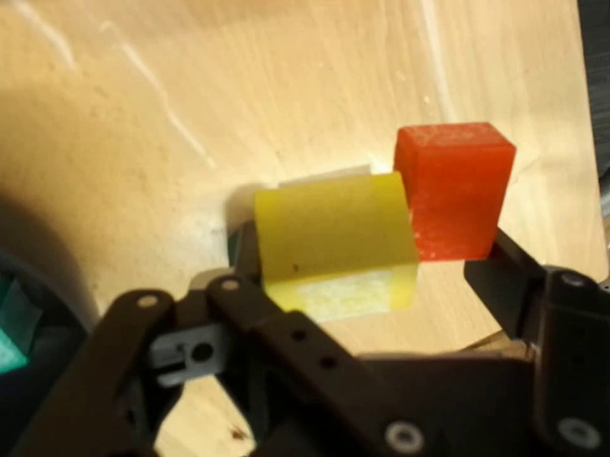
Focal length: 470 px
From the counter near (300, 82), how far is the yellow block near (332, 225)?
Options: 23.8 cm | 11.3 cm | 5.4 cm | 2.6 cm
11.3 cm
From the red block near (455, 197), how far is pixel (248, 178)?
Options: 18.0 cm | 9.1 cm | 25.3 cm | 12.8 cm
12.8 cm
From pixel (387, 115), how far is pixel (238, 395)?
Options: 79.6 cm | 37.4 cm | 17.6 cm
17.6 cm
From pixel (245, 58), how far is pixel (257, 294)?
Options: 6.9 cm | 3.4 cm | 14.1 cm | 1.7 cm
14.1 cm
